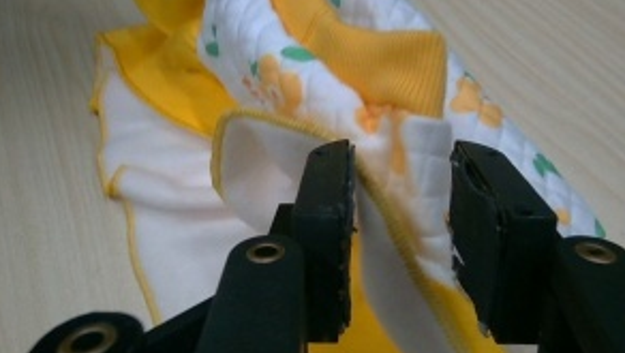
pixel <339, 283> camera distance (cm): 7.4
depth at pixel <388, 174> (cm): 10.5
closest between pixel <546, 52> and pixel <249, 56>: pixel <249, 56>
